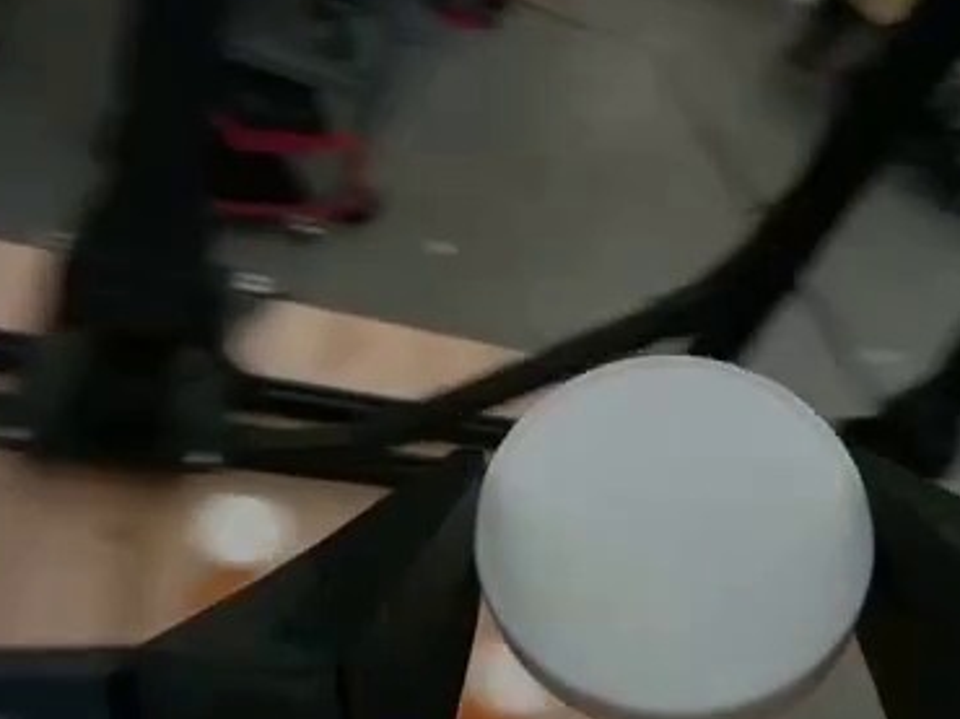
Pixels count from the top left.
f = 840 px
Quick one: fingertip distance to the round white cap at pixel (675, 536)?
0.5 in
